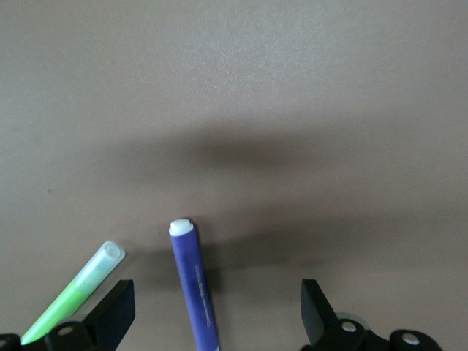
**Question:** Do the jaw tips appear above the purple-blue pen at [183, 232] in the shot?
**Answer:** no

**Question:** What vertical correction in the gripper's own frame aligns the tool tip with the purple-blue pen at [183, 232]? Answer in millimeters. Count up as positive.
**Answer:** 29

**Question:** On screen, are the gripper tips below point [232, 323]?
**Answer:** no

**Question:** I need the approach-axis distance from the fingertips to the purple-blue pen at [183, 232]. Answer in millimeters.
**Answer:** 11

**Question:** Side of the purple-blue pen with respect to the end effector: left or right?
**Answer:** left

